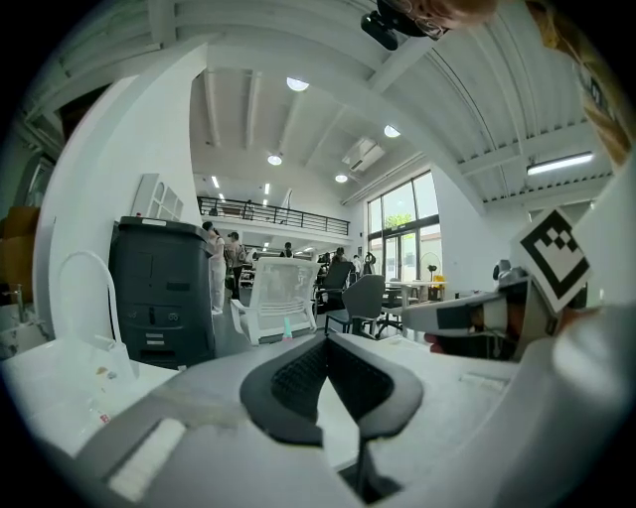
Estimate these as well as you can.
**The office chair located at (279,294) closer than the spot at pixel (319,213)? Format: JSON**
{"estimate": true}

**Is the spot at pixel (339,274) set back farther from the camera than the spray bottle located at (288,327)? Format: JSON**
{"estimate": true}

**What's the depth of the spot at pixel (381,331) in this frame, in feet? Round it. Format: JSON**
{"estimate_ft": 5}

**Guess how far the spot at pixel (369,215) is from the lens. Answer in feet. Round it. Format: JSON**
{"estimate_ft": 20}

